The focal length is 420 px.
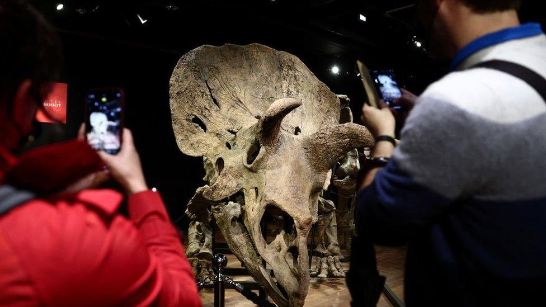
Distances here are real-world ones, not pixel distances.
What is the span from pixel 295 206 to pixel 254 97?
1701mm

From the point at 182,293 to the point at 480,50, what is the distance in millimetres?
936

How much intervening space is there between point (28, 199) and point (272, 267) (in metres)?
1.88

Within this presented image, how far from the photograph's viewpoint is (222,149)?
365cm

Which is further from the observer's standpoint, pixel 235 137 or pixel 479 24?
pixel 235 137

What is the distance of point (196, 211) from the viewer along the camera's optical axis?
4.05m

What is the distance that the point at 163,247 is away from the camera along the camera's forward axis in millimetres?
1000

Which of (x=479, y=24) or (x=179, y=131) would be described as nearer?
(x=479, y=24)

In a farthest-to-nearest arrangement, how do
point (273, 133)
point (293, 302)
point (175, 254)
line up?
point (273, 133) > point (293, 302) > point (175, 254)

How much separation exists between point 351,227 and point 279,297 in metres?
4.51

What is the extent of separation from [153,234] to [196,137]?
289 centimetres

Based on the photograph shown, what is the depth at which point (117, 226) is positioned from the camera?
2.72 ft

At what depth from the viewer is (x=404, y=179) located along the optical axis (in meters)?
0.98

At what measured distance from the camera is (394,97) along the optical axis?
1416mm

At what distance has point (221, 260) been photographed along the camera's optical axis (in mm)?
3021

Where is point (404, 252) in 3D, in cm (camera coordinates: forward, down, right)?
(648, 152, 201)

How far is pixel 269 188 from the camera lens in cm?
284

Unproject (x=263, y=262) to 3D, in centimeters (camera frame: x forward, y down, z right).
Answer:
(266, 68, -6)

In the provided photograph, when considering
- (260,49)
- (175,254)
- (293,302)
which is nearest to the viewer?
(175,254)

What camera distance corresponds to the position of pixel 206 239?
4.36 m

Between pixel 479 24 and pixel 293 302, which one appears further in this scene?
pixel 293 302

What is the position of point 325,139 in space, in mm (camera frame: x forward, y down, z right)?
(3025, -100, 374)

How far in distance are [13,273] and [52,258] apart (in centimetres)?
6
